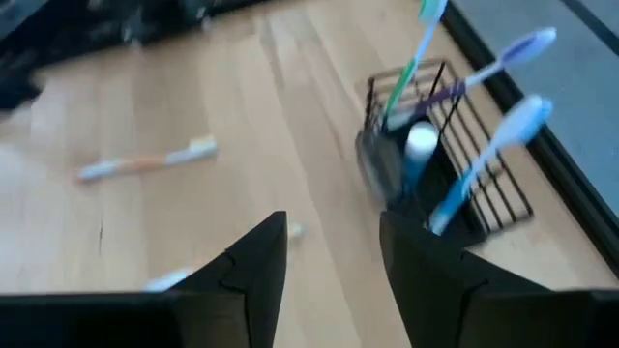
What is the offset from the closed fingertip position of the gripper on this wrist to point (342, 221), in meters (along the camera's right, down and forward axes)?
(0.026, 0.034, 0.218)

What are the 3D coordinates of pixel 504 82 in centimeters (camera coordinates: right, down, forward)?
(22.5, -10.2, 35.6)

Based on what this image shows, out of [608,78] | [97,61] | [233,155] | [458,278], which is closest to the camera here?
[458,278]

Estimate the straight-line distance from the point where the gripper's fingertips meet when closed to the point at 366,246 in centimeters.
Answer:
21.8

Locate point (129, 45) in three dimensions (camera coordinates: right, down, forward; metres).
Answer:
(-0.262, -0.184, 0.456)

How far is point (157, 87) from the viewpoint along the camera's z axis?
16.58 inches

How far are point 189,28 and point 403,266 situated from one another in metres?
0.480

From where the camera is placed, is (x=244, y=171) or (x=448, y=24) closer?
(x=244, y=171)

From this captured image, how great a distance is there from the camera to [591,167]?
1.166m

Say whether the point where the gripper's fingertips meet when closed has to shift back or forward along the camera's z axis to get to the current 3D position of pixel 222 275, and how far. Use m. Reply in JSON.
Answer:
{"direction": "back", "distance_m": 0.047}

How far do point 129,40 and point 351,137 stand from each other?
34.4 centimetres

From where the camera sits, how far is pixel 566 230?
302 mm

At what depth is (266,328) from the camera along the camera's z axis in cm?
7.4

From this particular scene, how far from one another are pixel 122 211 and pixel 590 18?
1995 mm

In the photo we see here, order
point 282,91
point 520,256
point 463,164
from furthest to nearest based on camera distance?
point 282,91, point 463,164, point 520,256

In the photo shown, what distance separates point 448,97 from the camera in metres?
0.265

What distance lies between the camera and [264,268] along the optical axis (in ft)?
0.225

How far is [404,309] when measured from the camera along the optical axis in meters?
0.086

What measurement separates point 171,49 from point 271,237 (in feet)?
1.481

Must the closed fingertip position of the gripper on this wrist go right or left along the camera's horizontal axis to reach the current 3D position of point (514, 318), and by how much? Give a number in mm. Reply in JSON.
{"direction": "right", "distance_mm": 21}

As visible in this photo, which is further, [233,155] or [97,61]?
[97,61]

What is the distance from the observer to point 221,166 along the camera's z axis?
36.6 centimetres

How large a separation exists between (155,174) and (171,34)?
22.1cm

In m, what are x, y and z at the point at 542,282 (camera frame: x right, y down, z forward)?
(0.216, 0.103, 0.286)

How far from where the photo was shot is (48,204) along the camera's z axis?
1.202ft

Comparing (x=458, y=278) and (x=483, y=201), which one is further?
(x=483, y=201)

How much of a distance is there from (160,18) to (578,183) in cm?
54.5
